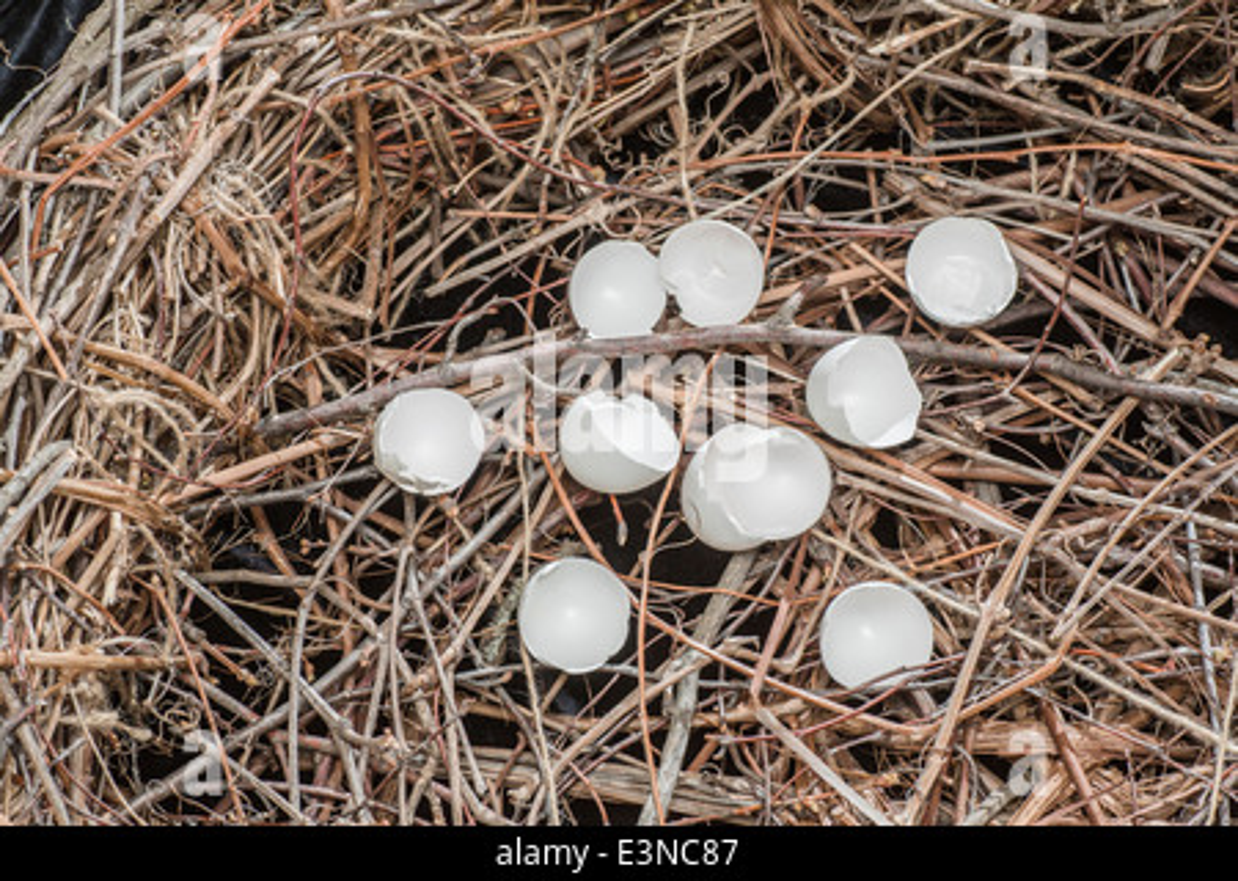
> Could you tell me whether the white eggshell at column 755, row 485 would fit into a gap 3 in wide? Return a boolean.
True
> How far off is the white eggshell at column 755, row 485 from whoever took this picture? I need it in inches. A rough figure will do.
23 in
